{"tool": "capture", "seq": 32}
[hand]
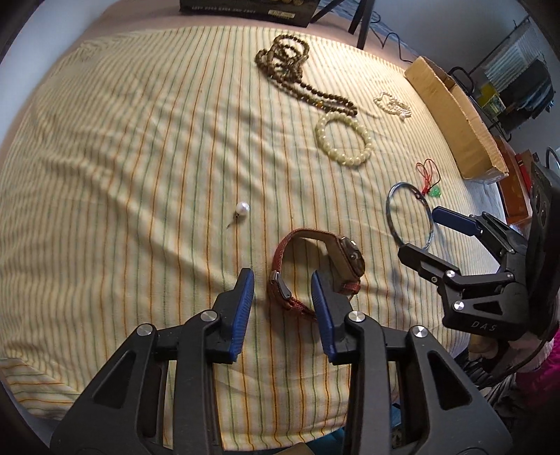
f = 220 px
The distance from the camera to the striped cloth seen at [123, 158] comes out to 12.1 cm.
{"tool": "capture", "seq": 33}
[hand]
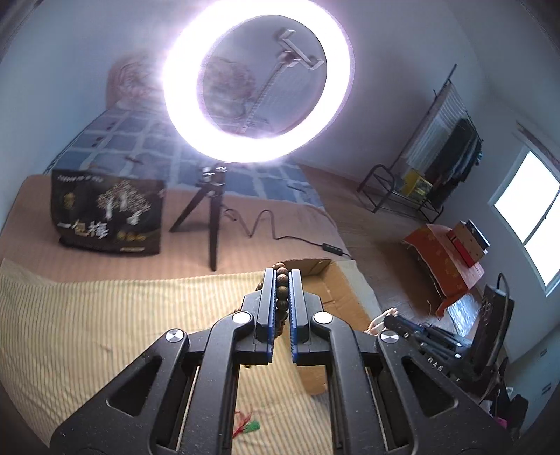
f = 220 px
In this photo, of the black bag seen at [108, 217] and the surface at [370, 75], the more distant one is the surface at [370, 75].
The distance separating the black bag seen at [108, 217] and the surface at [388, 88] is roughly 212.8 cm.
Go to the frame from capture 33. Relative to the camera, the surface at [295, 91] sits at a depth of 142.9 cm.
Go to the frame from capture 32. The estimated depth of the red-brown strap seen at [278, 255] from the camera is 12.7 cm.
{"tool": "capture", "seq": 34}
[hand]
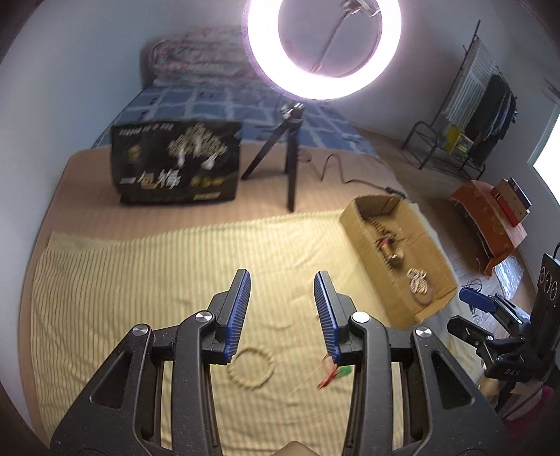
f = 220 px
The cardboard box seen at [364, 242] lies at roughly 35.2 cm from the camera.
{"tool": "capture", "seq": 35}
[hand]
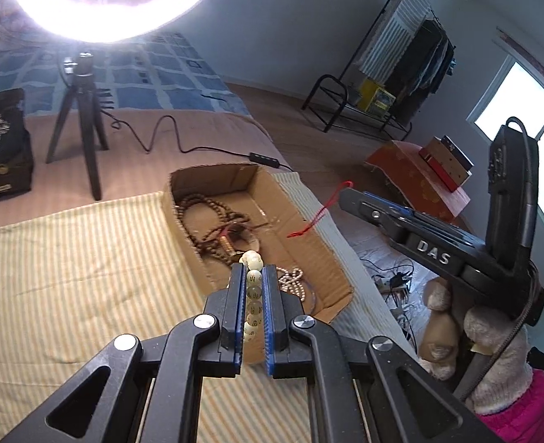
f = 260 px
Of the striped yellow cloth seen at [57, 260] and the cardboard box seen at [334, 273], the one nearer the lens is the striped yellow cloth.
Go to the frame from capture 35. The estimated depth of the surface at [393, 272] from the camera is 109.3 cm.
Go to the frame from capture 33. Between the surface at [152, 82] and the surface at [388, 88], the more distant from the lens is the surface at [388, 88].
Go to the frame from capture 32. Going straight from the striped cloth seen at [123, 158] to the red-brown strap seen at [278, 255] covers 13.1 cm.
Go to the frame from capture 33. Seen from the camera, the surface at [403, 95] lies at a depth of 157.8 cm.
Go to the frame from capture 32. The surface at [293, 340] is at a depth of 12.2 cm.
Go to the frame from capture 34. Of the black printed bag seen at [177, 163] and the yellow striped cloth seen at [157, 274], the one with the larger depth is the black printed bag.
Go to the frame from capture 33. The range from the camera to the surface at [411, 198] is 203.1 cm.
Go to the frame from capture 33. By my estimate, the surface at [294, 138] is 32.5 cm from the camera.
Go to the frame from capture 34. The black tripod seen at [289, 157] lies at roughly 38.0 cm from the camera.
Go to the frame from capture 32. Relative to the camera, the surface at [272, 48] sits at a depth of 19.9 cm.
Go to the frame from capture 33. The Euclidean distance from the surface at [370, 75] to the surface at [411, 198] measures 134.2 cm.
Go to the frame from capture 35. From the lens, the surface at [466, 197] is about 175.8 cm away.
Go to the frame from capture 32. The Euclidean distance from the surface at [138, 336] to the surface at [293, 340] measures 9.5 cm.
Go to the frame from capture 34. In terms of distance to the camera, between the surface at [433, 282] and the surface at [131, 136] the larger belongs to the surface at [433, 282].
